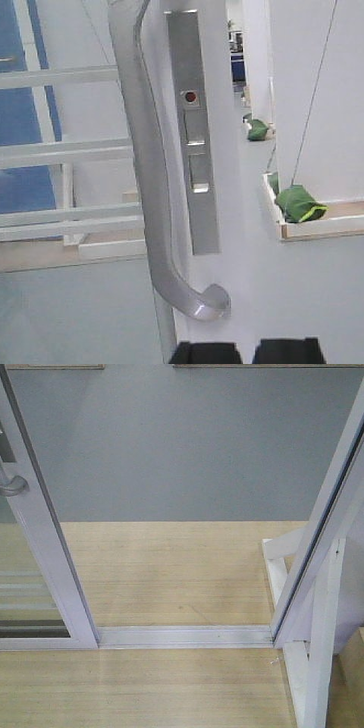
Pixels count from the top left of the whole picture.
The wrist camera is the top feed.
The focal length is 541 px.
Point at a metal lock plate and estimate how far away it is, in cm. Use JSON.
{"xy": [192, 121], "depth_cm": 49.0}
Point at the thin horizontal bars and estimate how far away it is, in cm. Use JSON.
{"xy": [11, 154], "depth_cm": 50.4}
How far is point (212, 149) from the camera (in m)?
0.500
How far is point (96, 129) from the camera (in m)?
0.491
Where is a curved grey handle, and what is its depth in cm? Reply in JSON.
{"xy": [151, 165], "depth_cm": 44.6}
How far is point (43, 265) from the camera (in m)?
0.537
